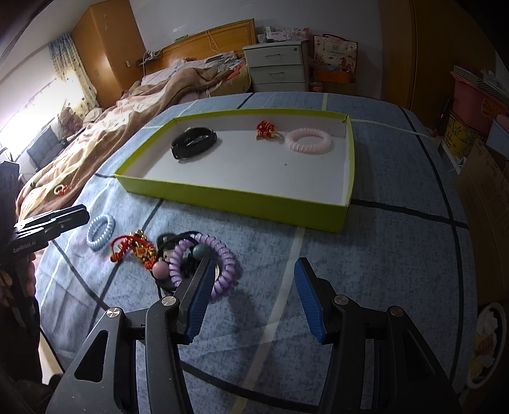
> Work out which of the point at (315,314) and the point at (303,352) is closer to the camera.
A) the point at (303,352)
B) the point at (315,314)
B)
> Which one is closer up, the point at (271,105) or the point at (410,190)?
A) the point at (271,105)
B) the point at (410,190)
B)
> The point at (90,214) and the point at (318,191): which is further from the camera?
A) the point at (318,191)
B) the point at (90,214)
B)
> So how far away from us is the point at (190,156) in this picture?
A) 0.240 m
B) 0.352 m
A)
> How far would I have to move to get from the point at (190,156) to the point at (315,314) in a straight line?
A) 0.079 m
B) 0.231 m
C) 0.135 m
B)
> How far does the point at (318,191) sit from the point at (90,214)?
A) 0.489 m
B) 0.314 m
B)
